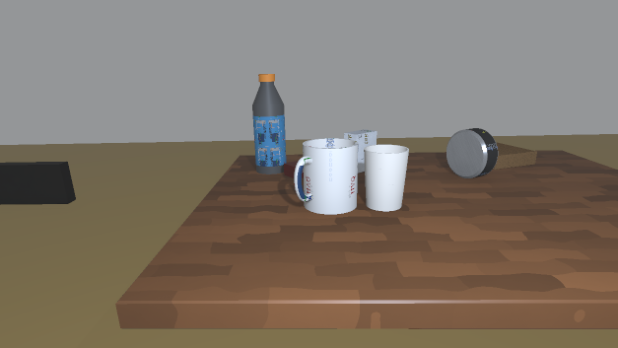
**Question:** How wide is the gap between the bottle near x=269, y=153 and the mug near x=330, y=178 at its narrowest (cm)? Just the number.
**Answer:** 16.2

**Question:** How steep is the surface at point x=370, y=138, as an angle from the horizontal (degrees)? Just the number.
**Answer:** 89

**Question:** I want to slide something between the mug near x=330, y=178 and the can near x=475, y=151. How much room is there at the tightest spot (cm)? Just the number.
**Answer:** 22.9

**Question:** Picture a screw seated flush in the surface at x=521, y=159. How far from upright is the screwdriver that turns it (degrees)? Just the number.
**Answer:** 89

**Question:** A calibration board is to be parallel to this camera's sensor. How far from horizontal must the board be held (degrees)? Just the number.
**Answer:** 75

